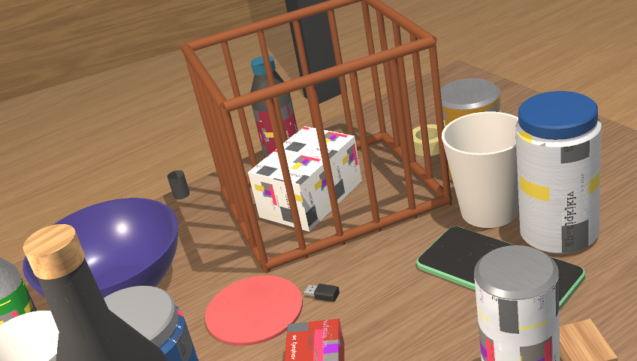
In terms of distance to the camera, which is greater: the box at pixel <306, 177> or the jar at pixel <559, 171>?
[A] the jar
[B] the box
[B]

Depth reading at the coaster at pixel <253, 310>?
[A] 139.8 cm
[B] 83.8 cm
[B]

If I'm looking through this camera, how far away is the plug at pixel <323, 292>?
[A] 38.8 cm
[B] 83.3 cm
[B]

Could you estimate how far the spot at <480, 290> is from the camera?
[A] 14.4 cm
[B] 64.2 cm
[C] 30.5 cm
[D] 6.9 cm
[B]

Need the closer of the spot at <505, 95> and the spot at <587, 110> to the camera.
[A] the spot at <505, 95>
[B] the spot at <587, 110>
[B]

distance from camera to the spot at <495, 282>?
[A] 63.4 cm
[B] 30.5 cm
[A]

